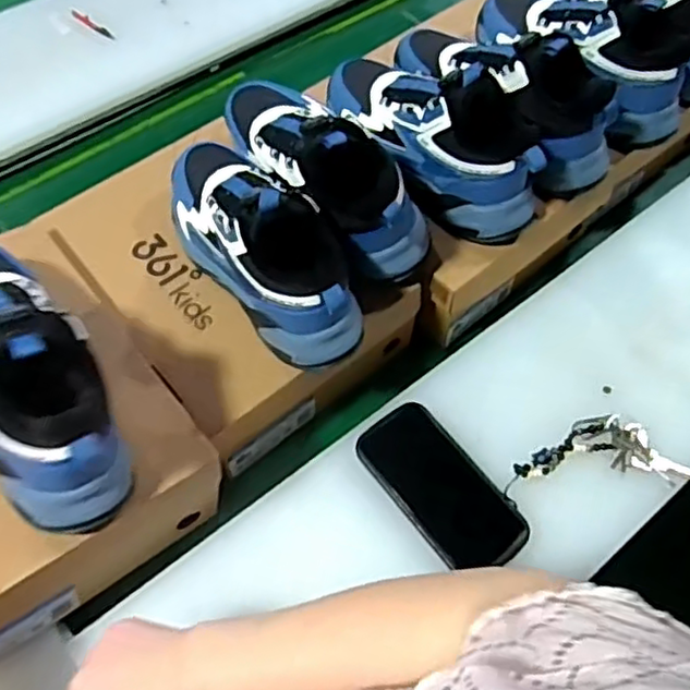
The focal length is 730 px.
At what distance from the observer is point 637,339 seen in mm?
765

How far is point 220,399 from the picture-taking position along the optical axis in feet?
2.12

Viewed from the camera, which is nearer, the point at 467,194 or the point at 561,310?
the point at 467,194

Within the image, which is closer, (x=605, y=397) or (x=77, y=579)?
(x=77, y=579)

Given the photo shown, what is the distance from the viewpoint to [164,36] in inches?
39.29

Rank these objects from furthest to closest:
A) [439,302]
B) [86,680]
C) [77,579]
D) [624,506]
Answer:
[439,302] → [624,506] → [77,579] → [86,680]

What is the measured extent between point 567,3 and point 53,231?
60.1cm

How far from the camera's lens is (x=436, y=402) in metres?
0.70

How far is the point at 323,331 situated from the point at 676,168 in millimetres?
586

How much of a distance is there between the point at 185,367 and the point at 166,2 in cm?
64.0

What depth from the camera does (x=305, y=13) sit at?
1052mm

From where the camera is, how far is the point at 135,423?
0.59 metres

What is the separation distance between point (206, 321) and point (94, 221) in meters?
0.17

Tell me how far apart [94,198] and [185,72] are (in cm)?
33.7

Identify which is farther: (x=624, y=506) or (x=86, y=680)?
(x=624, y=506)

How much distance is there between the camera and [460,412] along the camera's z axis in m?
0.70

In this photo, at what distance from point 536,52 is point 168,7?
1.960ft

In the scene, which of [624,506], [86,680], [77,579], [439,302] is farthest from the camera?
[439,302]

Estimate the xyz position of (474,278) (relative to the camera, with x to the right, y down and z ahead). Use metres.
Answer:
(0.128, -0.066, 0.710)

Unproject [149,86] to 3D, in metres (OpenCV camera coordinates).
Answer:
(-0.264, -0.351, 0.981)

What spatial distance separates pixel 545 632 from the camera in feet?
1.00

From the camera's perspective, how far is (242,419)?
633 mm

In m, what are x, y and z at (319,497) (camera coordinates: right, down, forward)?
(-0.023, 0.140, 0.674)
